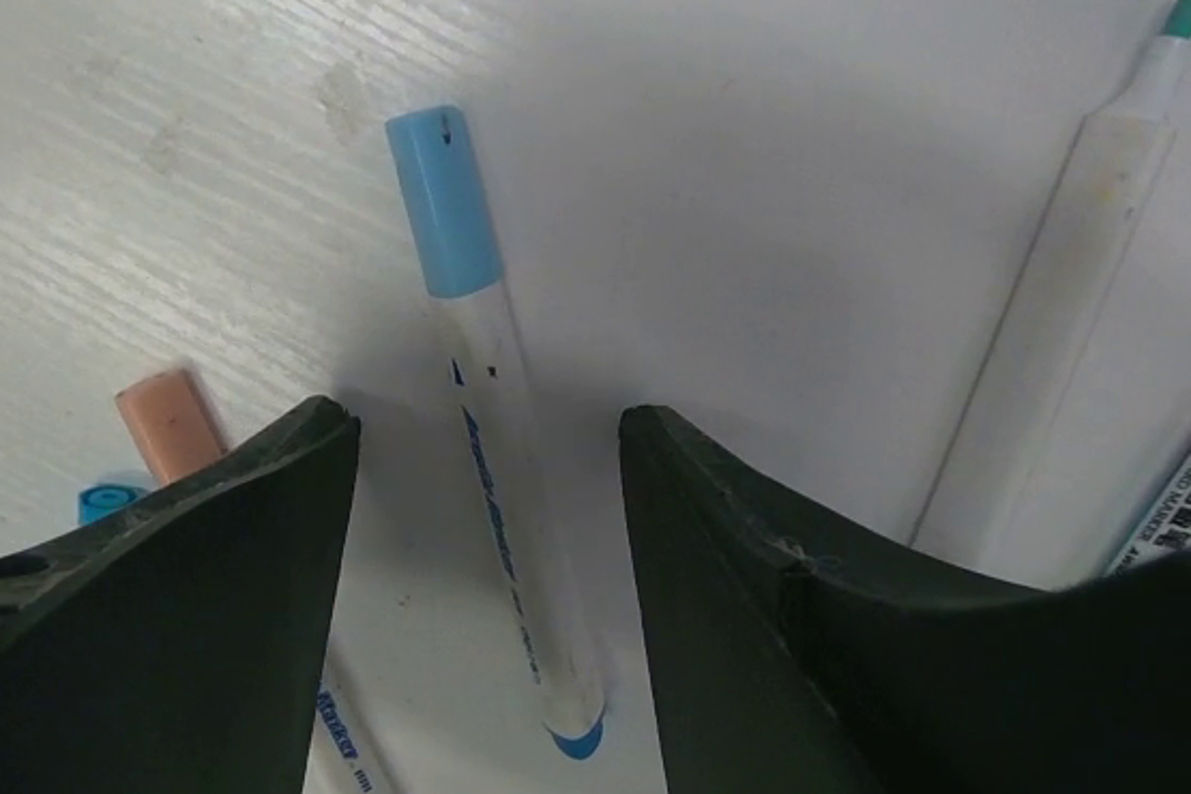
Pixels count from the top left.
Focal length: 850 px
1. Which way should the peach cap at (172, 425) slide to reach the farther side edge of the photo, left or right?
right
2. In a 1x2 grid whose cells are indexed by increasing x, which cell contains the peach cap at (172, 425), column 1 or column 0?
column 0
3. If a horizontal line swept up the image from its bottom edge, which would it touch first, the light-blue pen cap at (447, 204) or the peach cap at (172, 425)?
the peach cap
